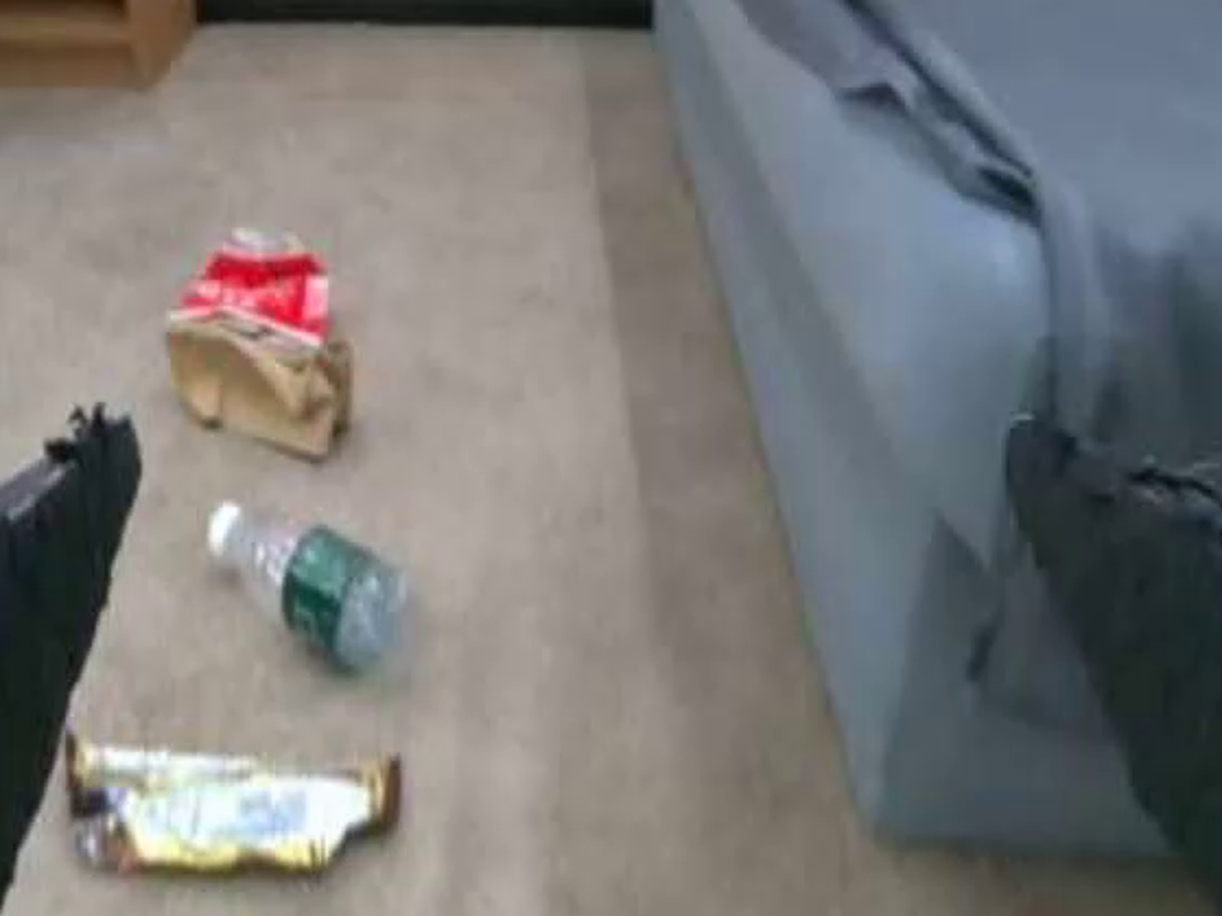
| the wrapper at [237, 807] depth estimate | 63.9 centimeters |
| the bottle at [315, 582] depth (from camera) | 72.1 centimeters |
| the bottle at [315, 582] size along longest axis | 16.1 centimeters |
